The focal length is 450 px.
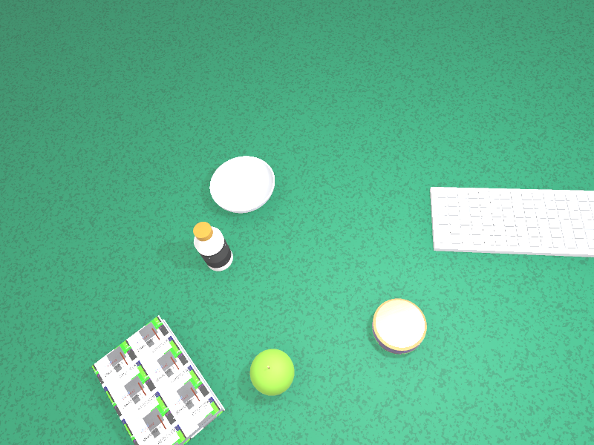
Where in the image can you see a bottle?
(212, 246)

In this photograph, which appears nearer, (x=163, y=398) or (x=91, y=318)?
(x=163, y=398)

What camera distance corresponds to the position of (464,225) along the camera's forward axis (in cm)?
80.4

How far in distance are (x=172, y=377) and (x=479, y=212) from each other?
60.3 cm

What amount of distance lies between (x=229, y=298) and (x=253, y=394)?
0.555 ft

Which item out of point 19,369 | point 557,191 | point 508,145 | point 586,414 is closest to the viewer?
point 586,414

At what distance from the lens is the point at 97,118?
3.400ft

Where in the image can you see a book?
(157,388)

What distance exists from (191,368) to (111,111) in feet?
2.130

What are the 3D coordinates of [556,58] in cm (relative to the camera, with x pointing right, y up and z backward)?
(57.8, 36.7, -99.2)

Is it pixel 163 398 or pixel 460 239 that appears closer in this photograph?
pixel 163 398

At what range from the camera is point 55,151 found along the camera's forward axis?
1000mm

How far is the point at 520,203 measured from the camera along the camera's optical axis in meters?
0.812

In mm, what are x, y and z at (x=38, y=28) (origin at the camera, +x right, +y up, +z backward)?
(-706, 531, -1217)

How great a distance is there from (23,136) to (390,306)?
0.907 metres

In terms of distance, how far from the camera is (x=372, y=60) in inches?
41.03

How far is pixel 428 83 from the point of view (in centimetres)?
99.2

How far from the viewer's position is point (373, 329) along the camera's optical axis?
2.348 feet

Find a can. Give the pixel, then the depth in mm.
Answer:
[399, 326], 709 mm

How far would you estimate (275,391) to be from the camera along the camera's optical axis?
671mm

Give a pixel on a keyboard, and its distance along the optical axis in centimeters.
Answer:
[513,221], 79.7 centimeters
